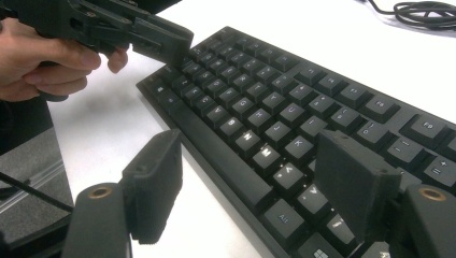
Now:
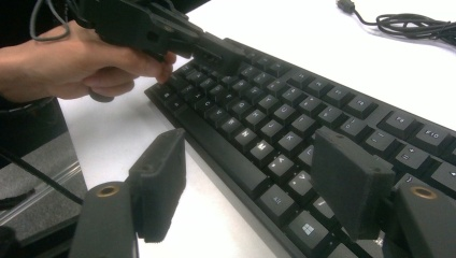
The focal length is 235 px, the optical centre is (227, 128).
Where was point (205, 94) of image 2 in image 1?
[203, 89]
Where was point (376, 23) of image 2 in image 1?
[394, 11]
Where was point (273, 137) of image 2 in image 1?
[279, 141]
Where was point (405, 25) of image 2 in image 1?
[427, 14]
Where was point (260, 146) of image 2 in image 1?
[265, 152]
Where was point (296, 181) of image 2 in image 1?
[306, 195]
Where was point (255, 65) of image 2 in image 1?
[258, 57]
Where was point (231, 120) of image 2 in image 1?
[232, 121]
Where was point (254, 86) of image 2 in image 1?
[257, 81]
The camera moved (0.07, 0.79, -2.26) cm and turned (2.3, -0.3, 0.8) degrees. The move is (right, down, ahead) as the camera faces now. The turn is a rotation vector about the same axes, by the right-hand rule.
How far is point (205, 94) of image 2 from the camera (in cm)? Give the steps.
Same point in image 1: (203, 89)
Lens distortion: small
Corrected for the turn = (203, 89) rotated by (-2.3, 0.3, -0.8) degrees = (204, 99)
Shift in y = 99 − 94 = 5 px, too small to triangulate
Depth ≈ 23.7 cm
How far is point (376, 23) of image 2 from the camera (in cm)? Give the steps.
Same point in image 1: (394, 11)
Lens distortion: small
Corrected for the turn = (394, 11) rotated by (-2.3, 0.3, -0.8) degrees = (391, 20)
Shift in x = 391 − 376 = 15 px
Pixels from centre = 391 − 227 = 164 px
Depth = (focal length × move right − pixels from centre × move ahead) ÷ shift = (235 × 0.07 − 164 × (-2.26)) ÷ 15 = (16.45 − (-370.64)) ÷ 15 = 387.09 ÷ 15 = 25.8 cm
